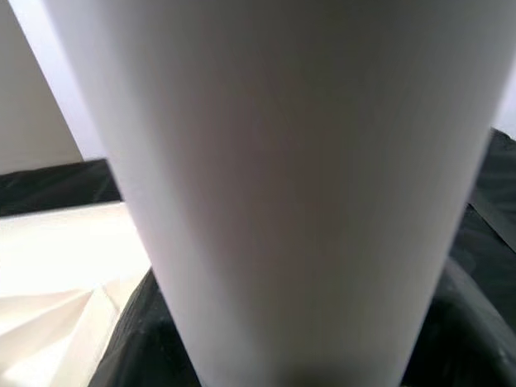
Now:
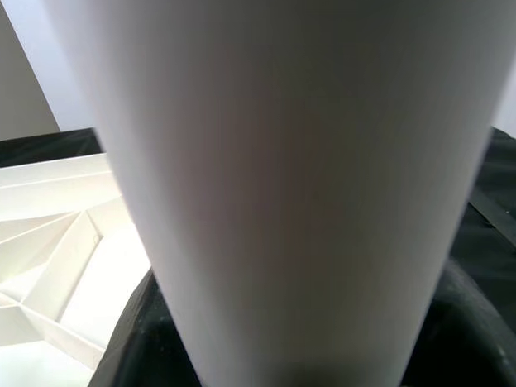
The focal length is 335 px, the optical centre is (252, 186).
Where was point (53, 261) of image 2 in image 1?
[66, 355]
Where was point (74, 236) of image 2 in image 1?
[92, 317]
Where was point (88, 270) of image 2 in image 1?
hidden
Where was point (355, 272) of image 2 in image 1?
out of view
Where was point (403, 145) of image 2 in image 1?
out of view
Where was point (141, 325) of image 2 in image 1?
on the gripper
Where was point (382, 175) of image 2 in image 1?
out of view
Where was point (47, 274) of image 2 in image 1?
[58, 372]
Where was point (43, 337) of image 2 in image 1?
out of view
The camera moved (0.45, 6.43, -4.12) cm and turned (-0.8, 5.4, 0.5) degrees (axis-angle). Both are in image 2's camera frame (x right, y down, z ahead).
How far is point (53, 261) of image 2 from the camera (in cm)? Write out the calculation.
Match in image 1: (66, 355)
Lens distortion: small
Without the rotation = (66, 355) rotated by (0.8, -5.4, -0.5) degrees = (25, 361)
Parallax in y = 361 − 261 = 100 px
Pixels from centre = 361 − 186 = 175 px
Depth = (focal length × move down − pixels from centre × move ahead) / parallax = (335 × 6.43 − 175 × (-4.12)) / 100 = (2154.05 − (-721)) / 100 = 2875.05 / 100 = 28.8 cm
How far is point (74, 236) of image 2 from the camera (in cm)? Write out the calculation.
Match in image 1: (92, 317)
Lens distortion: small
Without the rotation = (92, 317) rotated by (0.8, -5.4, -0.5) degrees = (54, 320)
Parallax in y = 320 − 236 = 84 px
Pixels from centre = 320 − 186 = 134 px
Depth = (focal length × move down − pixels from centre × move ahead) / parallax = (335 × 6.43 − 134 × (-4.12)) / 84 = (2154.05 − (-552.08)) / 84 = 2706.13 / 84 = 32.2 cm
